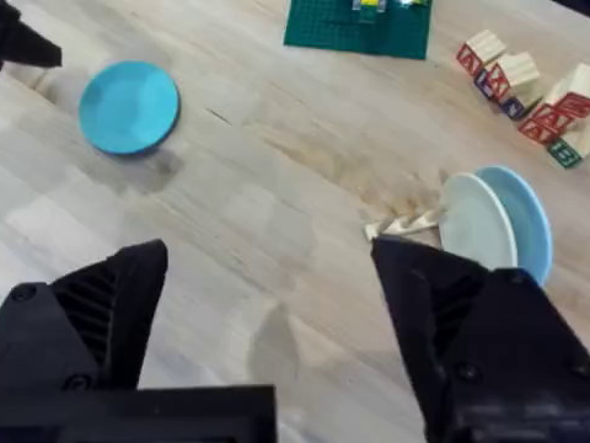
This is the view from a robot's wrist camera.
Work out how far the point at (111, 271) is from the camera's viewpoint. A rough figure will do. 15cm
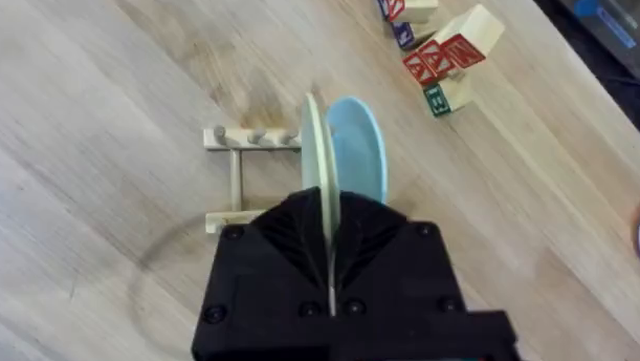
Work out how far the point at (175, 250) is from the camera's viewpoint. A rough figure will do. 31cm
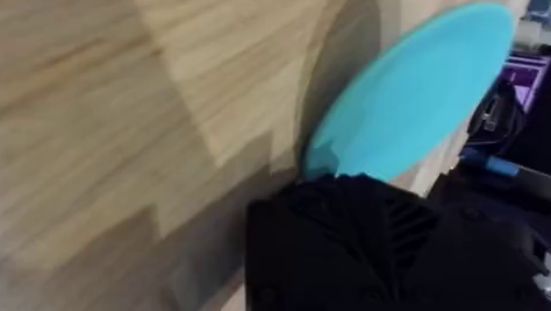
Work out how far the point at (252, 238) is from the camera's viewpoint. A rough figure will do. 15cm
